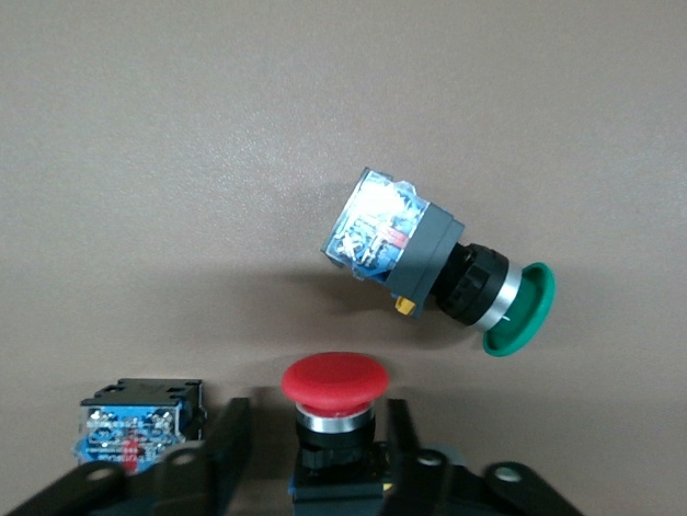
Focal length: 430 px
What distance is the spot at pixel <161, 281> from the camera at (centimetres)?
roughly 17.0 cm

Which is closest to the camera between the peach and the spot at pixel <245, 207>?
no peach visible

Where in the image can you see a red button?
<334, 404>

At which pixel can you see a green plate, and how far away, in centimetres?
not in the image

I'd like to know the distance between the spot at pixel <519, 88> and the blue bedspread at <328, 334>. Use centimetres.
blue bedspread not visible

